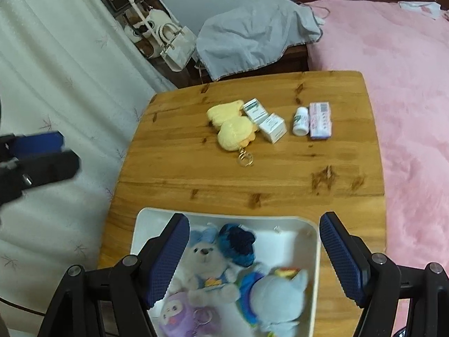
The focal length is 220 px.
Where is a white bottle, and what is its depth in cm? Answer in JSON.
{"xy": [301, 121], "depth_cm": 40.6}
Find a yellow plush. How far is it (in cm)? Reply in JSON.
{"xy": [229, 127], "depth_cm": 41.8}
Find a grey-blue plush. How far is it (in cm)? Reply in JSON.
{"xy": [280, 293], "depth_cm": 24.3}
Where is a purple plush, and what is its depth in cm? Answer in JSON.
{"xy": [179, 319], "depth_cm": 25.1}
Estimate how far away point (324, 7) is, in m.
0.81
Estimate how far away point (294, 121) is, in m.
0.42
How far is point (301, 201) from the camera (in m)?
0.36
